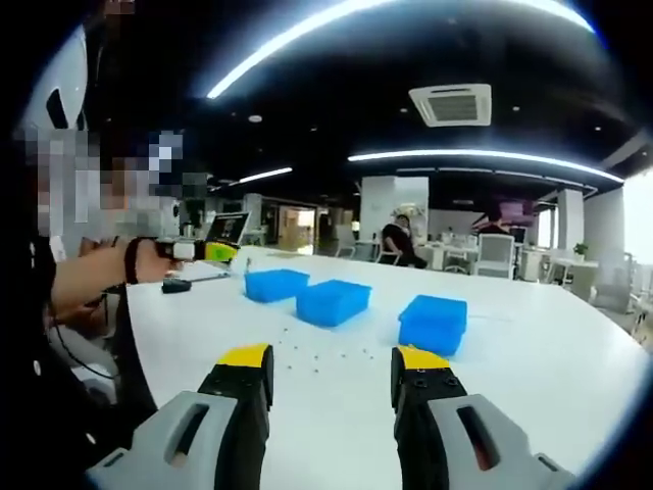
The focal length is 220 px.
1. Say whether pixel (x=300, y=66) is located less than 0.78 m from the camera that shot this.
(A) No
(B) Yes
A
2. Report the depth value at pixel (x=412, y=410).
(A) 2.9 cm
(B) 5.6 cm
B
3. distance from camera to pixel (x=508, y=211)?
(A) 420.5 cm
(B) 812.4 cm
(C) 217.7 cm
C
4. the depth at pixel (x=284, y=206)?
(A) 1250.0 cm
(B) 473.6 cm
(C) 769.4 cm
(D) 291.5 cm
B
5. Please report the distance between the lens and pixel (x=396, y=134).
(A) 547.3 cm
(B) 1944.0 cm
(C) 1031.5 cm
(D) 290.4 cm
D
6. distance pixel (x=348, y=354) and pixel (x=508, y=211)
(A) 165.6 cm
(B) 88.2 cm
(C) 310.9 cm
C
